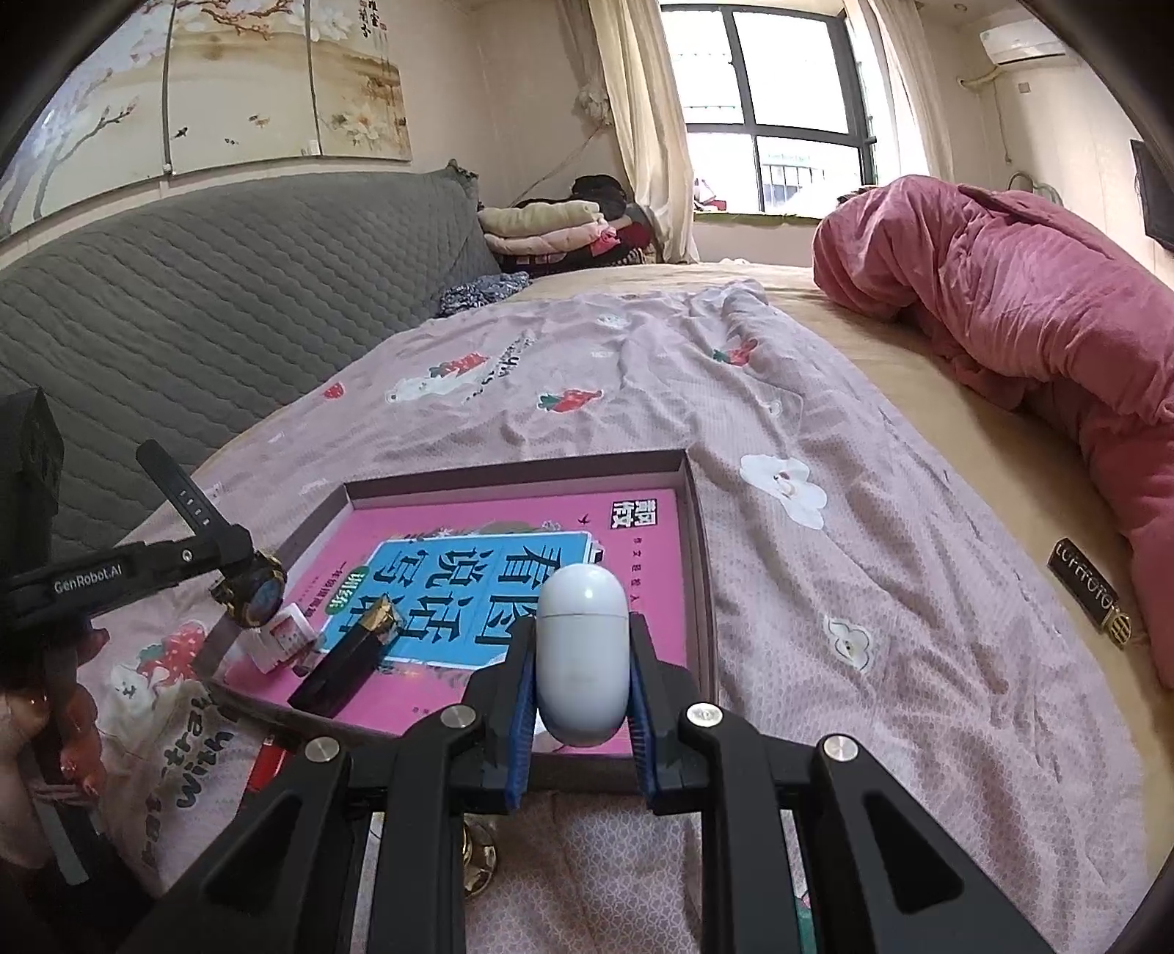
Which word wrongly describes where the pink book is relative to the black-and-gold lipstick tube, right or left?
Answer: Left.
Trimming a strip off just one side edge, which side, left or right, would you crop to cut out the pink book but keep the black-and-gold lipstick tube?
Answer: Right.
